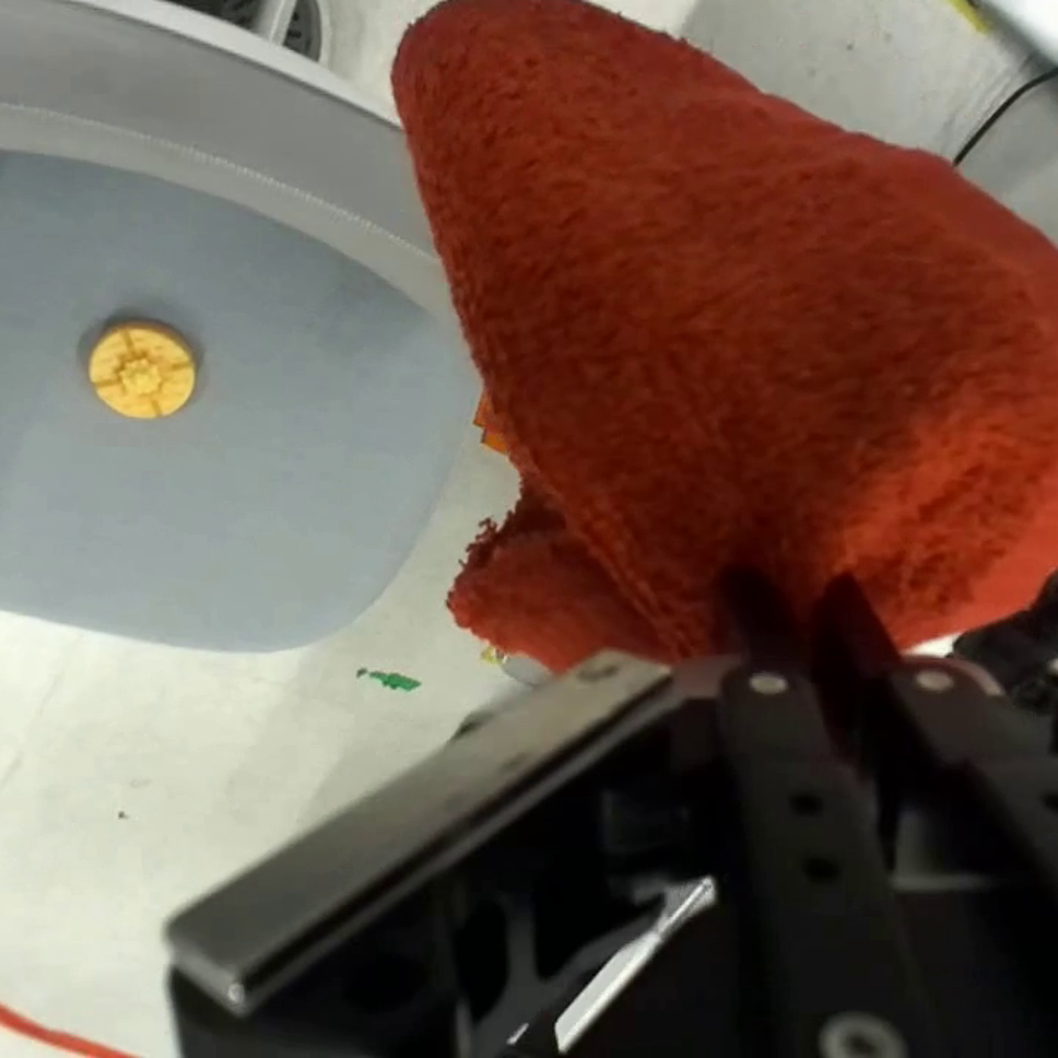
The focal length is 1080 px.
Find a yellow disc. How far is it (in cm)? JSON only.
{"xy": [144, 369], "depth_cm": 78.3}
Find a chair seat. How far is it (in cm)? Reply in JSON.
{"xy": [209, 526], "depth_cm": 87.7}
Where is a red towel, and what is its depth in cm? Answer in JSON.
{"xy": [804, 376], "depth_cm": 17.0}
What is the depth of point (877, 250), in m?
0.174
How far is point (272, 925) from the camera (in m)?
0.086
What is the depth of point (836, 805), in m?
0.101
